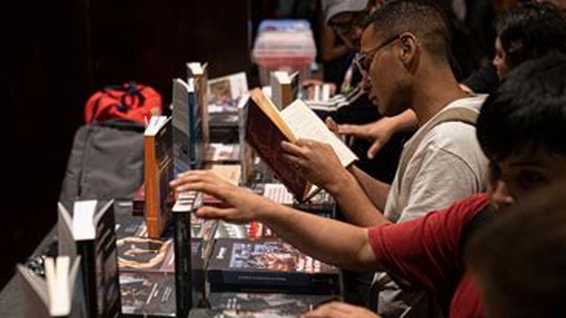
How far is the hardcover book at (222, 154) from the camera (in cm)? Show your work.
Edges: (206, 152), (240, 153)
Real span ≈ 11.1 cm
Apparent span = √((240 − 206)² + (153 − 152)²) = 34 px
Focal length ≈ 920 px
Distance = focal length × real span ÷ apparent span = 920 × 11.1 ÷ 34 = 300.4 cm
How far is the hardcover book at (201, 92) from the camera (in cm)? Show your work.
Edges: (199, 61), (203, 149)
Real span ≈ 26.2 cm
Apparent span = √((203 − 199)² + (149 − 61)²) = 88 px
Distance = focal length × real span ÷ apparent span = 920 × 26.2 ÷ 88 = 273.9 cm
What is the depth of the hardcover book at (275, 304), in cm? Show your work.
Edges: (209, 295), (340, 299)
Real span ≈ 26.9 cm
Apparent span = √((340 − 209)² + (299 − 295)²) = 131 px
Distance = focal length × real span ÷ apparent span = 920 × 26.9 ÷ 131 = 188.9 cm
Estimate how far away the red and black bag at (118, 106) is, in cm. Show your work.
Edges: (85, 103), (162, 105)
Real span ≈ 30.8 cm
Apparent span = √((162 − 85)² + (105 − 103)²) = 77 px
Distance = focal length × real span ÷ apparent span = 920 × 30.8 ÷ 77 = 368.0 cm
